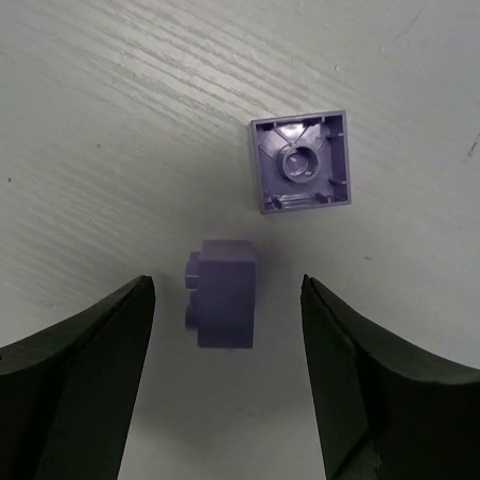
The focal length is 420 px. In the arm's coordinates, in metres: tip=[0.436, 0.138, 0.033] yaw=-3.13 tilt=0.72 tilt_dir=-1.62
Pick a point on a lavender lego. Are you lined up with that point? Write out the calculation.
Lavender lego: at (300, 150)
Spot straight below the gripper: (226, 287)
Offset right in the picture ≈ 0.025 m
Offset up in the picture ≈ 0.048 m
Picture right, in the arm's axes = (cos(yaw), sin(yaw)) = (cos(-3.13), sin(-3.13)) = (-1.000, -0.012)
Picture up, in the arm's axes = (-sin(yaw), cos(yaw)) = (0.012, -1.000)
Move = offset right · picture right + offset up · picture up = 0.025 · (-1.000, -0.012) + 0.048 · (0.012, -1.000) = (-0.024, -0.048) m
New position = tip + move = (0.436, 0.138) + (-0.024, -0.048) = (0.412, 0.090) m
Length of the move = √((-0.024)² + (-0.048)²) = 0.054 m
Lined up (within 0.02 m)? 0.054 ≥ 0.02, so no
